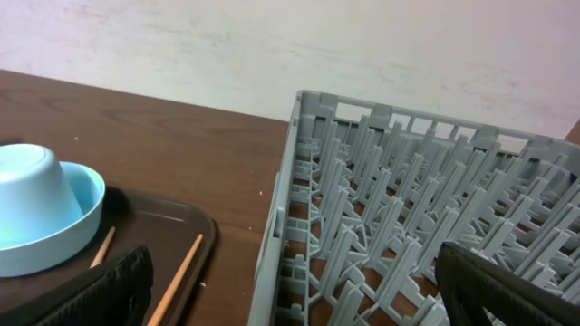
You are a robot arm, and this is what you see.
What's the range from the camera to the surface at 507,20? No need to be exact.
50 centimeters.
What's the range from the camera to the surface at 251,167? No need to be exact.
45 centimeters.
What's the range from the camera to the surface at 359,176? No need to be exact.
45 centimeters.
What's the range from the camera to the surface at 187,108? No need to be exact.
59 centimeters.
What's the range from the camera to the surface at 125,163? No need to be exact.
40 centimeters.
What's the range from the camera to the surface at 314,121? No need to be exact.
52 centimeters.
Compute the depth of the surface at 461,177 in camera coordinates. No need to be exact.
41 centimeters.
Now find how far the surface at 187,108 is from the surface at 251,167. No need to be exact.
23 centimeters.
